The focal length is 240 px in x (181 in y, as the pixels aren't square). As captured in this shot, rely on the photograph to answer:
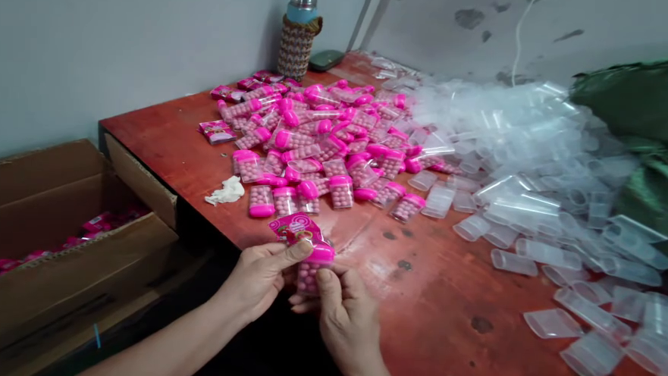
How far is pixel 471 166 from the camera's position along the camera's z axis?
1.714ft

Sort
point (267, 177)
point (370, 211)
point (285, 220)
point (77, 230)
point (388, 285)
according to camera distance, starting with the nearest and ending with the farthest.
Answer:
1. point (285, 220)
2. point (388, 285)
3. point (267, 177)
4. point (370, 211)
5. point (77, 230)

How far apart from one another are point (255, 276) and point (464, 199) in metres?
0.418

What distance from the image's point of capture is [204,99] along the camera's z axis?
0.501 meters

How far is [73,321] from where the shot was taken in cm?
36.3

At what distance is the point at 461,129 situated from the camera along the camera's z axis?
0.568 meters

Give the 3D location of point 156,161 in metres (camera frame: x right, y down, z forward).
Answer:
(-0.310, -0.062, 0.359)

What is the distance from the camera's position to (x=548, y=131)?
1.652 ft

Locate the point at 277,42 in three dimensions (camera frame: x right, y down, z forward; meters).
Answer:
(-0.142, -0.483, 0.573)

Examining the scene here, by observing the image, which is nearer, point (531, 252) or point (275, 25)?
point (531, 252)

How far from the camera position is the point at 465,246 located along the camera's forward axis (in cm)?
43.4

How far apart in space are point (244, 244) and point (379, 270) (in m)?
0.198

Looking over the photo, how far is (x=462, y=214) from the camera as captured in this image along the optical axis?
0.473 meters

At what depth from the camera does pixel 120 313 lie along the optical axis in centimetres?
49.2

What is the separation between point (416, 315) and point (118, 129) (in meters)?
0.642

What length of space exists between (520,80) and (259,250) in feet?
2.957

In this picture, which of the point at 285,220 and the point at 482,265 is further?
the point at 482,265

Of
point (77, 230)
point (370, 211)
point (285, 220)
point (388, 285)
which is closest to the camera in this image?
point (285, 220)

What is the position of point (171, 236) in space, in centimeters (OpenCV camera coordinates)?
(-28.5, 11.5, 36.7)

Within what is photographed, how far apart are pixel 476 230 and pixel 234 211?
394mm

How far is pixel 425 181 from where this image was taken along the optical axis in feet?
1.645

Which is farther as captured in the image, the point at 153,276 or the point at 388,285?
the point at 153,276

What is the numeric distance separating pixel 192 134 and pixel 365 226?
397mm
